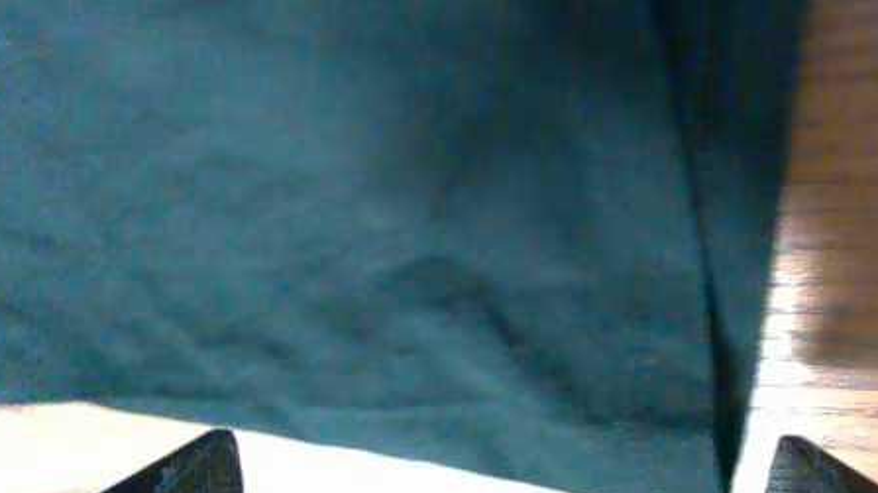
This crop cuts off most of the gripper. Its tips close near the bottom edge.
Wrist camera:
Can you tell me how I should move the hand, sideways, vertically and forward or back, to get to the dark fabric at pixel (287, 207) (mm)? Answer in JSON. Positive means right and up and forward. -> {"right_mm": -47, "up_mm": 23, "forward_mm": 58}
